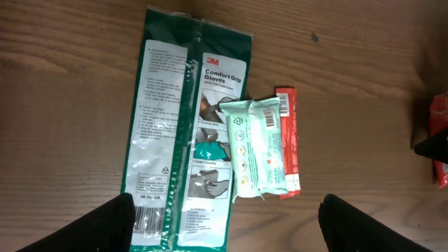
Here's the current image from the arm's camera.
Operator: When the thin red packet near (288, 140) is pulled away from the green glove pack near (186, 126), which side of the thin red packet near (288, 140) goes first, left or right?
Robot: Right
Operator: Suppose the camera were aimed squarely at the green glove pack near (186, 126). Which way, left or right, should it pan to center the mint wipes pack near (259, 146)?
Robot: Right
